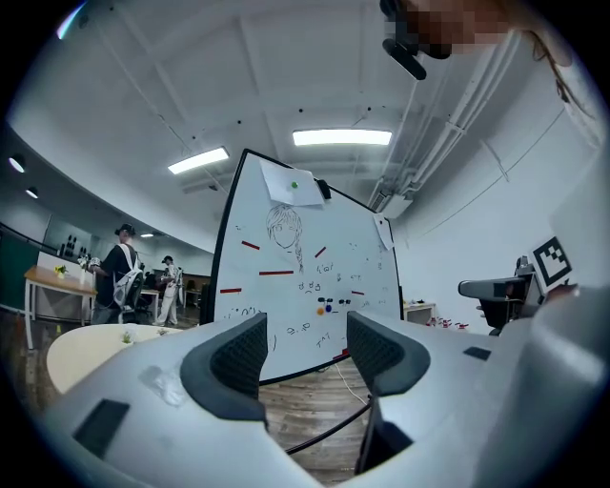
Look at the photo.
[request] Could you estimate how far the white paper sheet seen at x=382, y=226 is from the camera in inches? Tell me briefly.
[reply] About 41.4 inches from the camera.
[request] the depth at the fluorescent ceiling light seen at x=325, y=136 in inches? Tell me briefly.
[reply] 59.1 inches.
